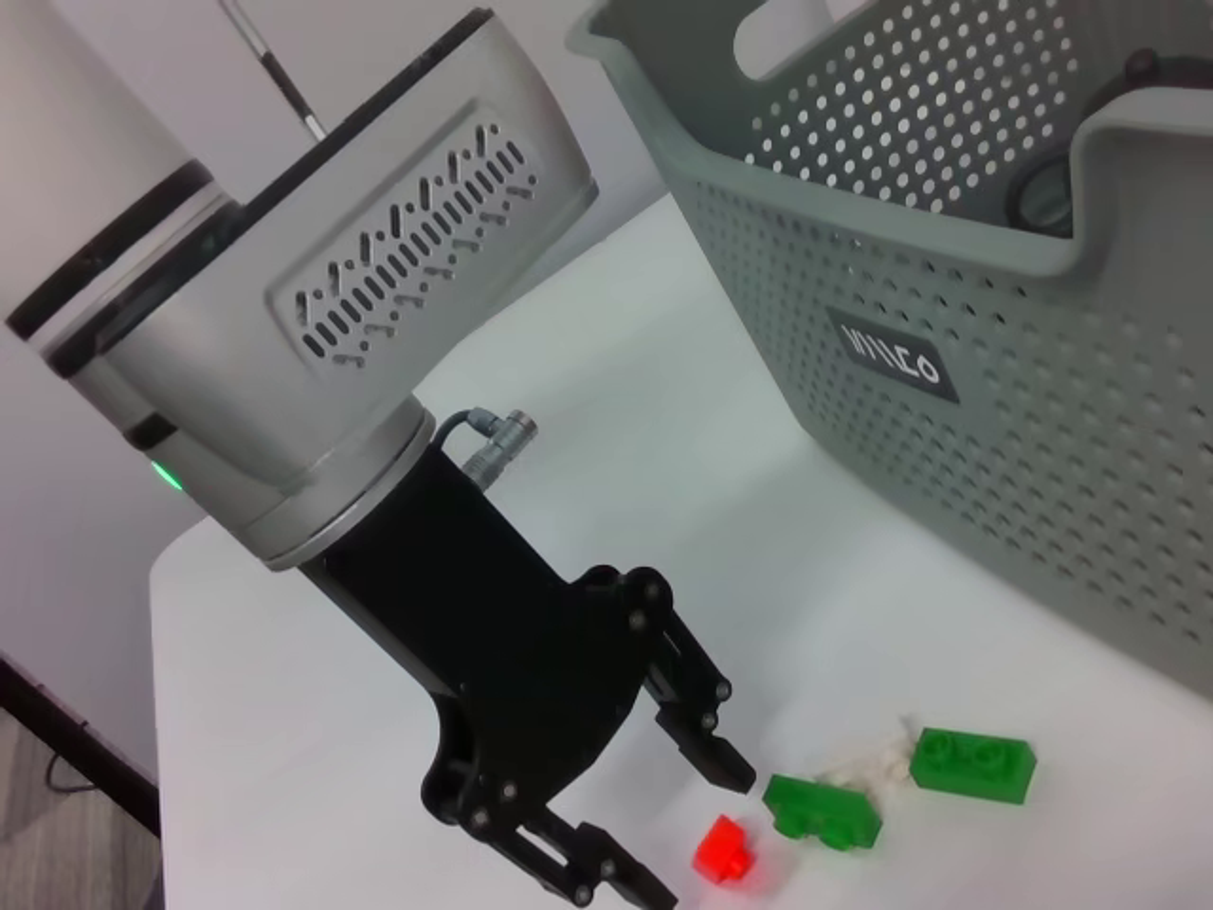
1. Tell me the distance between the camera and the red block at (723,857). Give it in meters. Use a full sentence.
Judging by eye, the red block at (723,857) is 0.343 m from the camera.
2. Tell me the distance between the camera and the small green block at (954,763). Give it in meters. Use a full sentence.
Judging by eye, the small green block at (954,763) is 0.331 m from the camera.
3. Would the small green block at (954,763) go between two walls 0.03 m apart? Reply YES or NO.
YES
